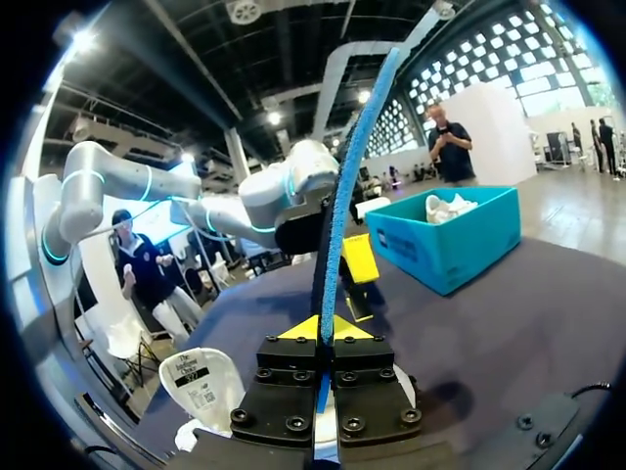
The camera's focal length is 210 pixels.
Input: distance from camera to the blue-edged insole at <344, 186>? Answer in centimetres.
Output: 7.9 cm
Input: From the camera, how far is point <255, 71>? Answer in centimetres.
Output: 347.6 cm
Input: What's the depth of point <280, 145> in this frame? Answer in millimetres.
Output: 7019 mm
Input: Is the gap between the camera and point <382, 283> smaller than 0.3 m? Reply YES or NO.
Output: NO
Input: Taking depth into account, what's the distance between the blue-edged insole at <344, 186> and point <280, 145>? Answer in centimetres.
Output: 799.3 cm
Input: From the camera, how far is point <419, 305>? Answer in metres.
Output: 0.340 m
